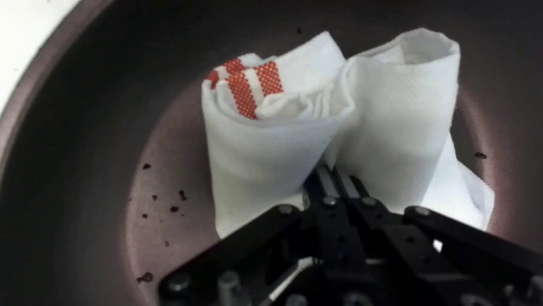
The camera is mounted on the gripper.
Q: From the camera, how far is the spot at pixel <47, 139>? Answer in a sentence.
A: The depth at the spot at pixel <47, 139> is 12.7 cm.
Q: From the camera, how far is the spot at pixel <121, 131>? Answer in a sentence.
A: The depth at the spot at pixel <121, 131> is 16.2 cm.
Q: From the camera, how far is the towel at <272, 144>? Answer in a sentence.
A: The depth at the towel at <272, 144> is 14.8 cm.
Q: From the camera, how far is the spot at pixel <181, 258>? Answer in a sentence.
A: The depth at the spot at pixel <181, 258> is 19.3 cm.
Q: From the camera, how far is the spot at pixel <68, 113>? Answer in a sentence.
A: The depth at the spot at pixel <68, 113> is 13.0 cm.
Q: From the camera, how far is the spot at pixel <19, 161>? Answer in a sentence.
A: The depth at the spot at pixel <19, 161> is 11.8 cm.
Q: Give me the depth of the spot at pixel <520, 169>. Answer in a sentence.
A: From the lens, the spot at pixel <520, 169> is about 20.0 cm away.
